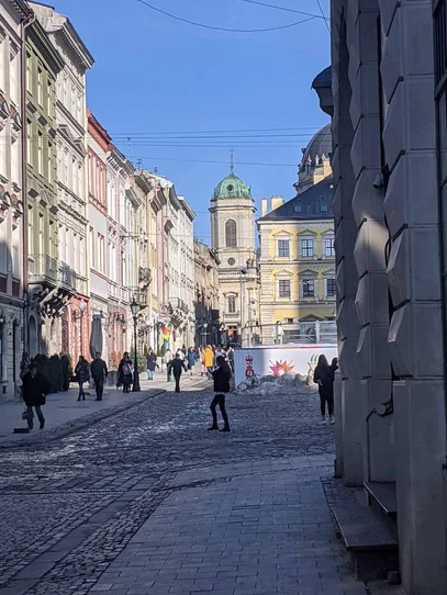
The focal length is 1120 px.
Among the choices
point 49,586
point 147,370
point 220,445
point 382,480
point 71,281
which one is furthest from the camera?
point 147,370

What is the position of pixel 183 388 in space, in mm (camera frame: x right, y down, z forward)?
(-1854, 4248, 52572)

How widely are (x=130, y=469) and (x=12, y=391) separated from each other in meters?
23.8

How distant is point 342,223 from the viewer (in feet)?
42.9

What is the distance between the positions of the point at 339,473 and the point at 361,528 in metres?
5.09

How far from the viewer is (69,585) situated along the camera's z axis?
327 inches

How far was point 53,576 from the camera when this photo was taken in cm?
870

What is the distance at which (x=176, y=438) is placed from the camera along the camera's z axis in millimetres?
23211

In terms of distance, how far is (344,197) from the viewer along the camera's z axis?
42.6ft

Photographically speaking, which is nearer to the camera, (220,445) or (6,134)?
(220,445)

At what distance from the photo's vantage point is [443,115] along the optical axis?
674 centimetres

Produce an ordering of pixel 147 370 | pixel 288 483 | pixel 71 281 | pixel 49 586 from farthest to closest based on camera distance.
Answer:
pixel 147 370 > pixel 71 281 > pixel 288 483 > pixel 49 586

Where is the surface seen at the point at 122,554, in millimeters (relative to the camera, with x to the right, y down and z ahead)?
(-845, 2154, 9380)

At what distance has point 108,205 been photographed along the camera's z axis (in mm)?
65427

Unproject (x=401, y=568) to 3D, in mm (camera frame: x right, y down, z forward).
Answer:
(1157, 1760, 7306)

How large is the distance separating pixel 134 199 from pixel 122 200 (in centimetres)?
504

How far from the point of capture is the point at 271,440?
21.5m

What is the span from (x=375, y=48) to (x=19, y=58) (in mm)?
33894

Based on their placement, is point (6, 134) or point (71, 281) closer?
point (6, 134)

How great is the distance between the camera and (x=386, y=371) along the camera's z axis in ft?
33.8

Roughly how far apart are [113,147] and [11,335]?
2705 cm

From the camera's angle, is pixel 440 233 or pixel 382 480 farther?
pixel 382 480

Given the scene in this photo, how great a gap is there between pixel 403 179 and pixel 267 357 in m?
39.1
